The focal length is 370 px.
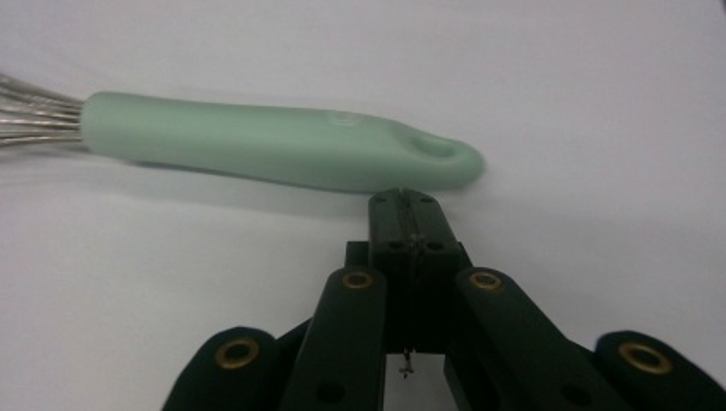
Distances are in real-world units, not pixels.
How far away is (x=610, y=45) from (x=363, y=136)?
139 millimetres

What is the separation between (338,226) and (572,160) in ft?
0.310

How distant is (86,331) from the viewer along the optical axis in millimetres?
109

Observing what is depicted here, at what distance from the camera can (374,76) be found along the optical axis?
15.8 centimetres

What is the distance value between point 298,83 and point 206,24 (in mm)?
61

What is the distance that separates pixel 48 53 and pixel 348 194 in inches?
6.05

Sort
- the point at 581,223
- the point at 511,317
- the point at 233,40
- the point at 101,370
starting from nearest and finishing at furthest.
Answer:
the point at 511,317 → the point at 101,370 → the point at 581,223 → the point at 233,40

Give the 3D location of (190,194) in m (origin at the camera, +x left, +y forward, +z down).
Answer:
(0.061, 0.132, -0.004)

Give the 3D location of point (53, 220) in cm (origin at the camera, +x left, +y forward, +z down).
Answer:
(10.5, 12.6, 0.5)

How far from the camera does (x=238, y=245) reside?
0.407 feet

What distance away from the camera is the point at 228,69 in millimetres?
160

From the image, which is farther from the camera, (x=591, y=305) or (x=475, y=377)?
(x=591, y=305)

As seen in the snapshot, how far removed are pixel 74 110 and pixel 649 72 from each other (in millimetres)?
239

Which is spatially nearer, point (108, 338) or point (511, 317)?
point (511, 317)

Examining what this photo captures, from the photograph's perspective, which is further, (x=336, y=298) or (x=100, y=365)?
(x=100, y=365)

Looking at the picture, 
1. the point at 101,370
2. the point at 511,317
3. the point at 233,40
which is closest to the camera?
the point at 511,317

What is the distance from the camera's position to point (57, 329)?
10.9cm

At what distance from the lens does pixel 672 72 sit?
0.166m

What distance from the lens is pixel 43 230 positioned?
124 millimetres

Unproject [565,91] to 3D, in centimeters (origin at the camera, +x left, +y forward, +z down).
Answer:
(-8.8, 16.0, -4.9)

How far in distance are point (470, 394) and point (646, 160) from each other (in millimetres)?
131

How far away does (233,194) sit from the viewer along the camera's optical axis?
13.4cm

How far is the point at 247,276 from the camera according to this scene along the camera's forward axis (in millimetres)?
119
